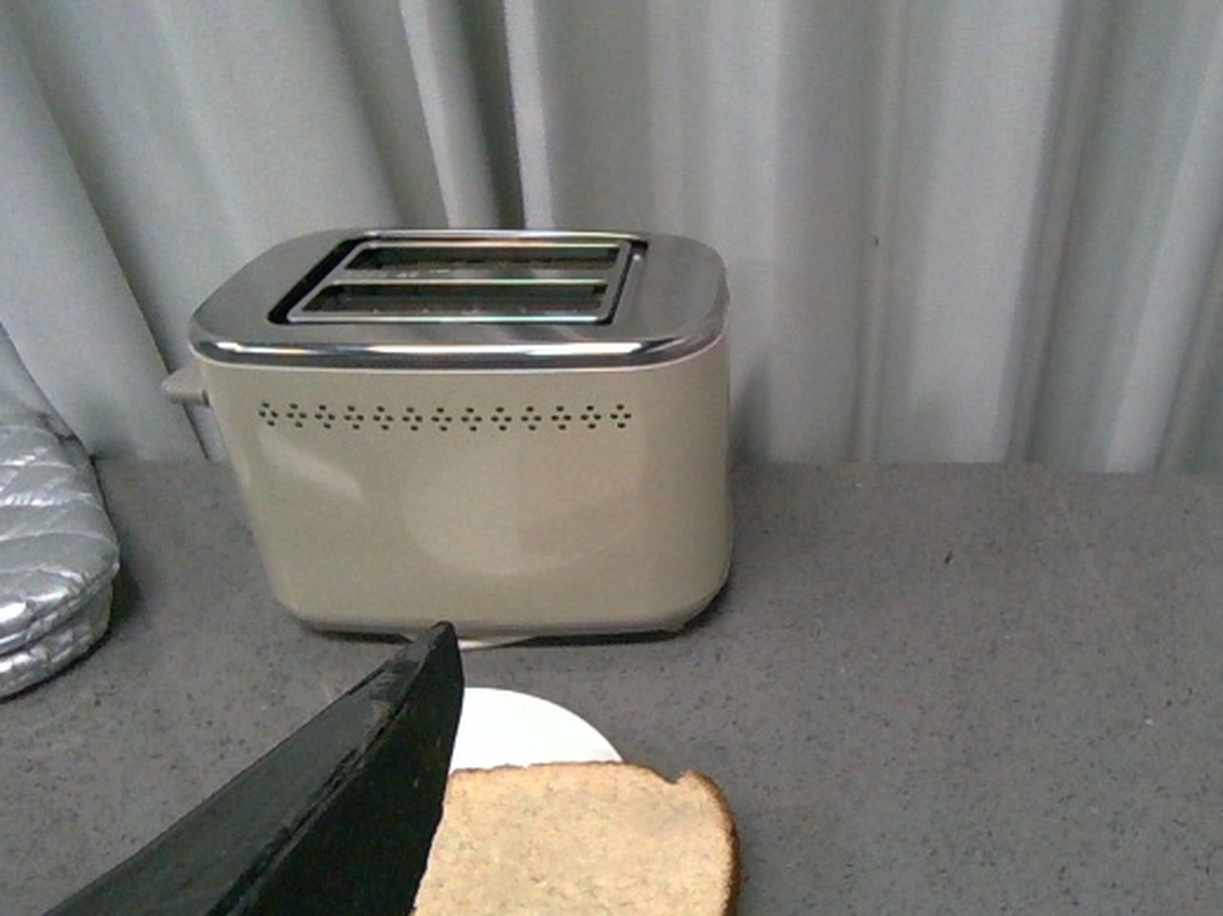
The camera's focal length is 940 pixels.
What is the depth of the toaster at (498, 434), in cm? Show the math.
Real size ≈ 23.6 cm
Endpoints: (221, 434), (726, 434)
Apparent size = 726 - 221 = 505 px
Distance = focal length · real size / apparent size = 940 · 23.6 / 505 = 43.9 cm
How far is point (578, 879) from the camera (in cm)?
36.0
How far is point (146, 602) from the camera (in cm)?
53.4
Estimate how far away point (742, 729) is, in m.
0.456
